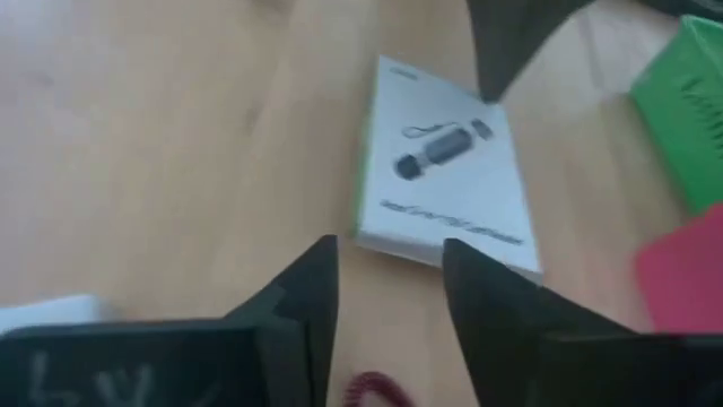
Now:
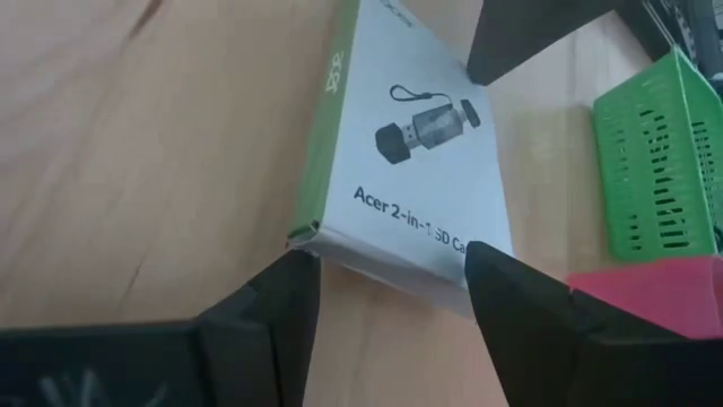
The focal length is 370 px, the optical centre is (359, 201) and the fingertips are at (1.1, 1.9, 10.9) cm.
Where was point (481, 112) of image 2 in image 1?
[495, 126]
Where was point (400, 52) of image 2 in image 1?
[413, 99]
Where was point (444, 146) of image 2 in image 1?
[456, 161]
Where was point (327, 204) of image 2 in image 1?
[364, 213]
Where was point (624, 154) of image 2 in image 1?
[674, 124]
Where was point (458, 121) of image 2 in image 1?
[467, 139]
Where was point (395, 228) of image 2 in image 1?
[413, 221]
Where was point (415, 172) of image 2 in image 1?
[432, 183]
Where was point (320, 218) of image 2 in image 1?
[360, 222]
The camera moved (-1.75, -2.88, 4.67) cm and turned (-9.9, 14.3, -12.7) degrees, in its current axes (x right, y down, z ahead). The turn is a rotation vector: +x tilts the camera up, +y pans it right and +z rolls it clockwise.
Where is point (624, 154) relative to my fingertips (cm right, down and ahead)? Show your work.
Same point in image 1: (674, 124)
Lens distortion: small
Without the rotation = (674, 124) rotated by (9.9, -14.3, 12.7) degrees = (562, 127)
Shift in x = 562 - 624 = -62 px
Pixels from centre = 562 - 359 = 203 px
Depth = (focal length × move right - pixels from centre × move ahead) / shift = (370 × (-1.75) - 203 × 4.67) / (-62) = (-647.5 - 948.01) / (-62) = -1595.51 / (-62) = 25.7 cm
Right of the camera ≈ 18.6 cm
Down from the camera ≈ -3.4 cm
Offset = (right, down, depth) - fingertips = (18.6, -3.4, 25.7) - (1.1, 1.9, 10.9) = (17.5, -5.3, 14.8) cm
If I closed now, would that point be between the fingertips? no
